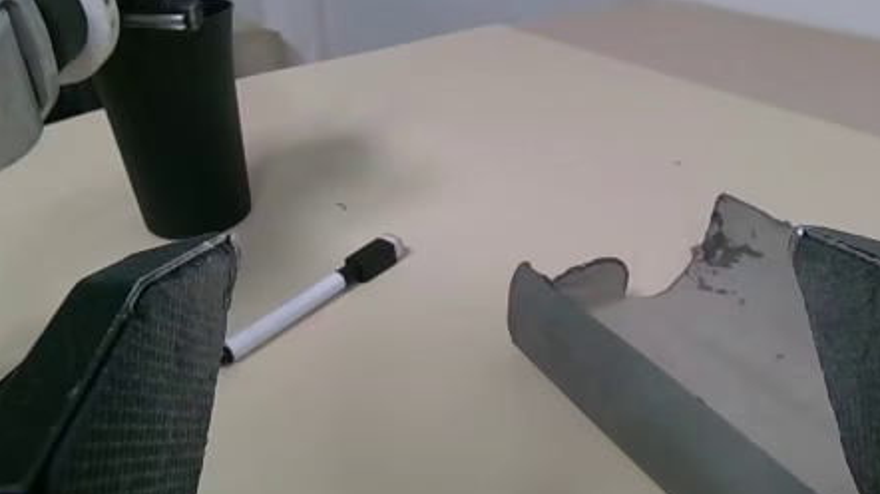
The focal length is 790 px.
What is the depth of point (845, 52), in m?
0.61
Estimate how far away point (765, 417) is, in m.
0.26
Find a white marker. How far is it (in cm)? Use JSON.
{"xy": [377, 257], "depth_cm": 36.7}
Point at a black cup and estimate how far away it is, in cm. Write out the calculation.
Location: (178, 158)
Opposite edges: (110, 123), (237, 110)
Size in the image = √((237 − 110)² + (123 − 110)²) = 128 px
Actual size ≈ 6.3 cm
Distance from the camera = focal length × actual size ÷ size in the image = 790 × 6.3 ÷ 128 = 38.9 cm
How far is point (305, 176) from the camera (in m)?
0.48
